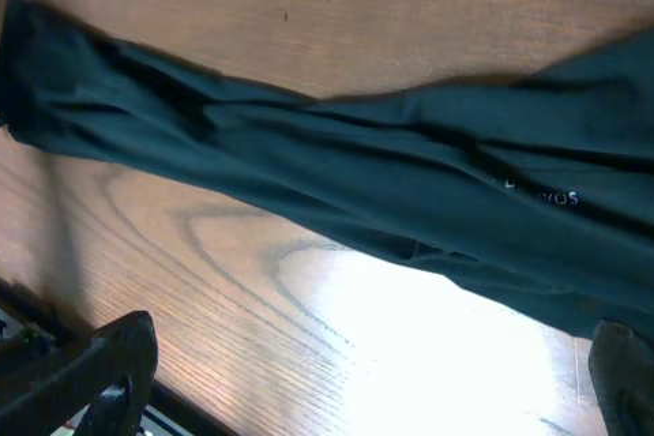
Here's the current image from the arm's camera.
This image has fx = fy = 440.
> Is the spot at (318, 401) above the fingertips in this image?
No.
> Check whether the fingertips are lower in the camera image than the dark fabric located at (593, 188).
Yes.
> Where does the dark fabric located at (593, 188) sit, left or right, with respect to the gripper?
The answer is right.
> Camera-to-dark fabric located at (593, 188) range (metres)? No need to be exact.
Close to 0.23 meters.
